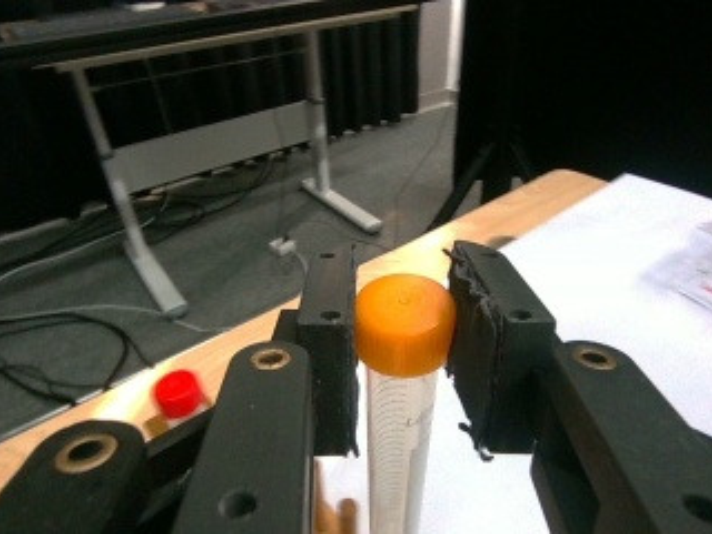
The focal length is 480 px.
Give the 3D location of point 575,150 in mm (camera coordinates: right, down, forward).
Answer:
(611, -326, 1342)

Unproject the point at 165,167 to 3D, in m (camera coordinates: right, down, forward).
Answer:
(-0.642, -0.334, 1.630)

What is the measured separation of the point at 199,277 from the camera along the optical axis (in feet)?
5.277

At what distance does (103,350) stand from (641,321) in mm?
1353

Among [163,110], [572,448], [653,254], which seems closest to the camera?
[572,448]

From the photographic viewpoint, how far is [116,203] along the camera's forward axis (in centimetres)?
152.8

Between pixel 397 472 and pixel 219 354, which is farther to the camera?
pixel 219 354

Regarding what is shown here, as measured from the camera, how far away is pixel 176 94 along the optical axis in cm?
183.5

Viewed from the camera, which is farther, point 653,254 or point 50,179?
point 50,179

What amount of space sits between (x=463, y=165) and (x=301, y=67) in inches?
38.88

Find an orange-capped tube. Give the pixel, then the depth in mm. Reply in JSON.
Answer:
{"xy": [399, 443], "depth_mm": 109}

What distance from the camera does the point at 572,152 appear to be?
1351 mm

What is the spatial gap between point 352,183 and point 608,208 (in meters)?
1.587

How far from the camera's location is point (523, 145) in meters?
1.537

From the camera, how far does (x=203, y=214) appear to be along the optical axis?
1951 millimetres

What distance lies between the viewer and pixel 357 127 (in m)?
2.571

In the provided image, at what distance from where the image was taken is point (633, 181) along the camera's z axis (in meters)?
0.657

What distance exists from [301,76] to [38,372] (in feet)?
5.258
